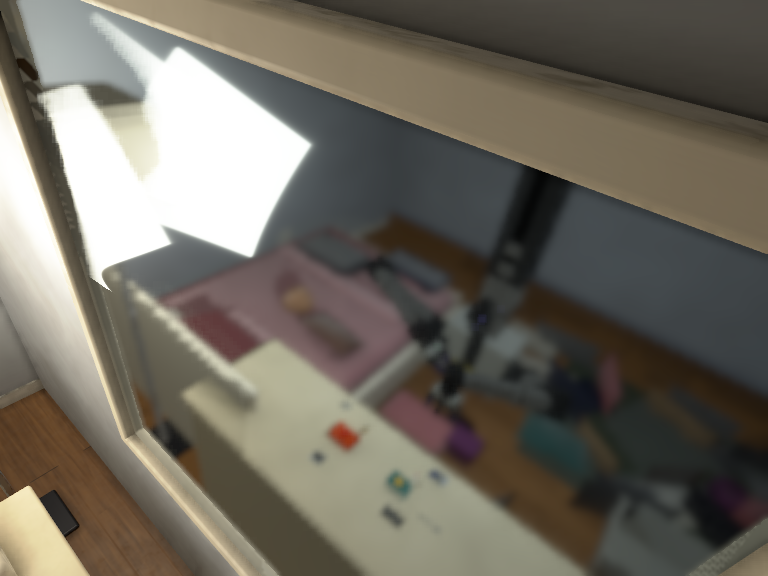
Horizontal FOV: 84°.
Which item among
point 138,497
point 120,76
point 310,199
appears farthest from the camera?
point 138,497

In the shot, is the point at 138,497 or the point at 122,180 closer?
the point at 122,180

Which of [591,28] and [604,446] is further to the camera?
[604,446]

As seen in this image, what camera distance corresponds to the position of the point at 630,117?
0.744 feet

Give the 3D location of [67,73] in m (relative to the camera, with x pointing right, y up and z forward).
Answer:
(-0.503, 0.341, 0.683)

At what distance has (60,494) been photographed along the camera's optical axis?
241.4cm

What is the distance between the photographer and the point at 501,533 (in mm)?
479

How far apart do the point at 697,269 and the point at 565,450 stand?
0.643ft

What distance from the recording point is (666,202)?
23.1 cm

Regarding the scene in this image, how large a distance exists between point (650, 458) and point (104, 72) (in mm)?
794

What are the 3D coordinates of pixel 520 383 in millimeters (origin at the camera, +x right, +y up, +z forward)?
(121, -84, 380)

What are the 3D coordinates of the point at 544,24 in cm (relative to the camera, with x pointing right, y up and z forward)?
(11.3, 18.5, 30.2)

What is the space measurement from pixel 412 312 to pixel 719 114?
27.3 centimetres

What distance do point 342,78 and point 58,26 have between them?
1.951ft

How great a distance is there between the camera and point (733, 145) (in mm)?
206

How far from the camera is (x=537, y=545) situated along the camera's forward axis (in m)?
0.451

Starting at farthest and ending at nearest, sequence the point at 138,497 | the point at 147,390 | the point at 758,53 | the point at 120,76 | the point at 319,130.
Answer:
1. the point at 138,497
2. the point at 147,390
3. the point at 120,76
4. the point at 319,130
5. the point at 758,53

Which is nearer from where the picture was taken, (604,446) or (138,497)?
(604,446)

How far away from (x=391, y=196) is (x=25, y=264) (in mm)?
1929

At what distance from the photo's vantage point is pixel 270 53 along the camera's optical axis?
0.361 m

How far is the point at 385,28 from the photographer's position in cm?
33.7

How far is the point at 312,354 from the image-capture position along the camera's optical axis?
57.1cm

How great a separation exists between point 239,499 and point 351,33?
1.053m
